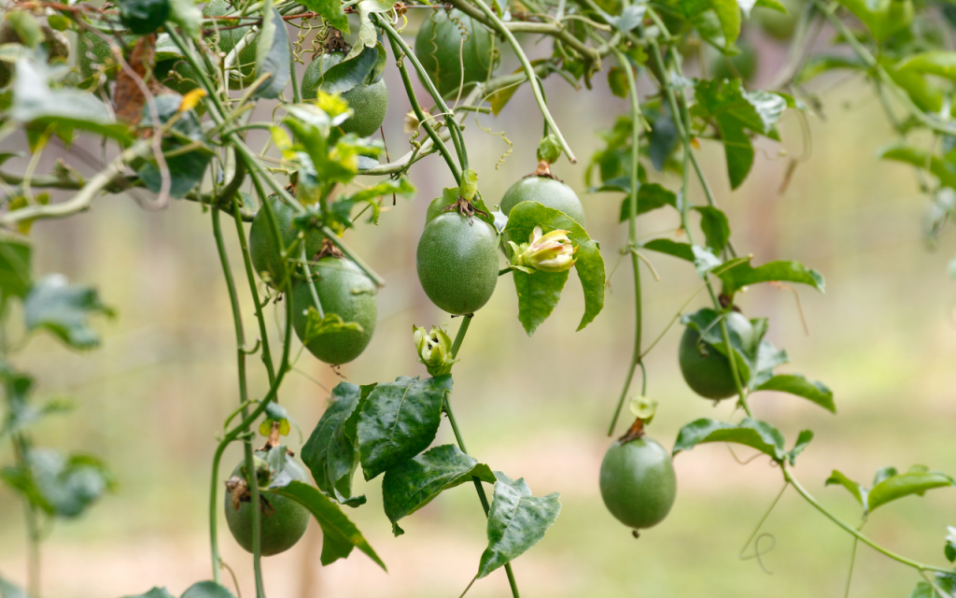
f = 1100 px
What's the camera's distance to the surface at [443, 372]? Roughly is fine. about 67 centimeters
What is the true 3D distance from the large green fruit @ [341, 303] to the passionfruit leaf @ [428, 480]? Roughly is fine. about 12 centimeters
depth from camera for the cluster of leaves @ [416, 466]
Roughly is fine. about 65 centimeters
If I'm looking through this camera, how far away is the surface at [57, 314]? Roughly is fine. about 45 centimeters
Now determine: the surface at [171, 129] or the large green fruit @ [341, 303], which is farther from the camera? the large green fruit @ [341, 303]
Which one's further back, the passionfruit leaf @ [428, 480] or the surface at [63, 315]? the passionfruit leaf @ [428, 480]
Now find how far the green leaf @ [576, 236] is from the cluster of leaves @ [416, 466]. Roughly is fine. about 17 centimeters
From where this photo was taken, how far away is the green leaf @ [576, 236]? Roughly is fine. about 68 centimeters
